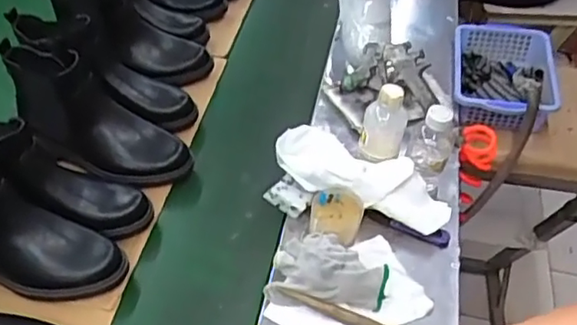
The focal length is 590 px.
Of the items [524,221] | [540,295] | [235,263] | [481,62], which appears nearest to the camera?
[235,263]

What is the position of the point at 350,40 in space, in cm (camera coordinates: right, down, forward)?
(10.2, -20.2, 97.8)

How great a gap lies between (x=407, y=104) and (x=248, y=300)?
42.4cm

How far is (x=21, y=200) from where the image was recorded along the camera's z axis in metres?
0.710

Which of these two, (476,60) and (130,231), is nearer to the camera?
(130,231)

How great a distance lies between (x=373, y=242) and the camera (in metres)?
0.765

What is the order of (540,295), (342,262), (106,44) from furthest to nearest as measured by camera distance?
(540,295) → (106,44) → (342,262)

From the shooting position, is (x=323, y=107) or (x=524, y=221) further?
(x=524, y=221)

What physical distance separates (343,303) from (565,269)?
1.326 metres

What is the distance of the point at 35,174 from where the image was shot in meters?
0.742

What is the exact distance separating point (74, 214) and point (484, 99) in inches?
25.92

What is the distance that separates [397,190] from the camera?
76.9 cm

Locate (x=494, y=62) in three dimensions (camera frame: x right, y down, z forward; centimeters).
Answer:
(37.5, -18.2, 108.0)

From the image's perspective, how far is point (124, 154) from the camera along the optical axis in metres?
0.854

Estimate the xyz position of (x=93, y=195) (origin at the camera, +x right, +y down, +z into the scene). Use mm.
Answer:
(-258, 43, 786)

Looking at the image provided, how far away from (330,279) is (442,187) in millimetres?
276

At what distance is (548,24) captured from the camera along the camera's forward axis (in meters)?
1.572

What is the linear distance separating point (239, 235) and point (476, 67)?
1.823ft

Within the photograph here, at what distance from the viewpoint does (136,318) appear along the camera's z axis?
2.369 ft

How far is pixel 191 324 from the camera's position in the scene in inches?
28.26

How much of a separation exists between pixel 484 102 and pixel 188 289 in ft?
1.857

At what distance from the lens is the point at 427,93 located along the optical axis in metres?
0.912

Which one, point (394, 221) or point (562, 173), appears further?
point (562, 173)
